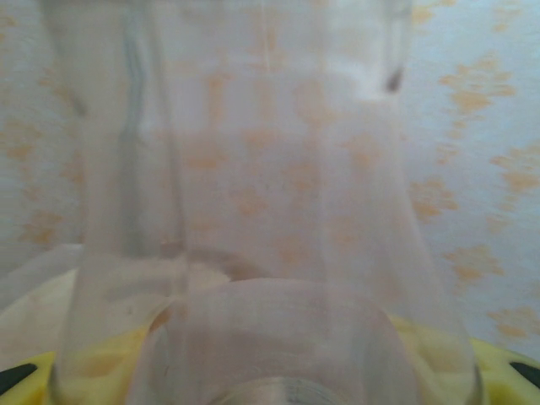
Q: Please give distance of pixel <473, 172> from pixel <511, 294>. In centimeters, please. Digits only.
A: 15.6
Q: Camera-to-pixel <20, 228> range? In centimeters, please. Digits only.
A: 41.2
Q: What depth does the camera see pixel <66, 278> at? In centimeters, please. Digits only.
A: 35.0
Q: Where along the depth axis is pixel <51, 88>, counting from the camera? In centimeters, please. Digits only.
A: 39.3
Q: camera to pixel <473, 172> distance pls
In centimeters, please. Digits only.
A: 33.3
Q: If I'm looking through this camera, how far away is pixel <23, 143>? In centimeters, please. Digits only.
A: 38.1
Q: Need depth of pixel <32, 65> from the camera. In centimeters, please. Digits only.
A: 36.4
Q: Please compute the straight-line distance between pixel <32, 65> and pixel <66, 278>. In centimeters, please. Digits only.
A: 23.7
